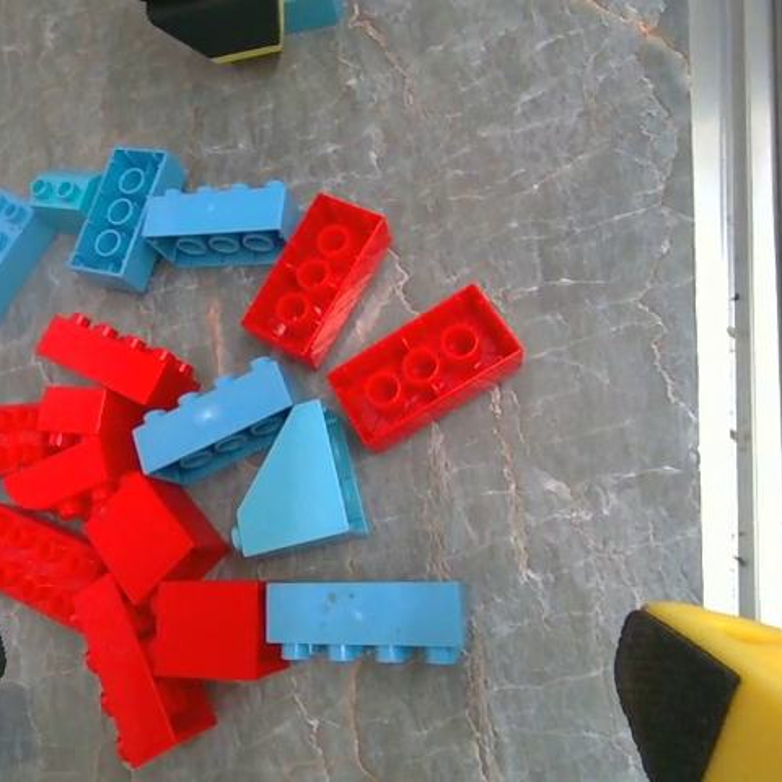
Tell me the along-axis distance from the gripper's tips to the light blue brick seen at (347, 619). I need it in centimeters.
8.4
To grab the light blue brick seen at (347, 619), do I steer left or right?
right
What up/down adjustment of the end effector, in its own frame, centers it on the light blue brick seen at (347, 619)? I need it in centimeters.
down by 8.3
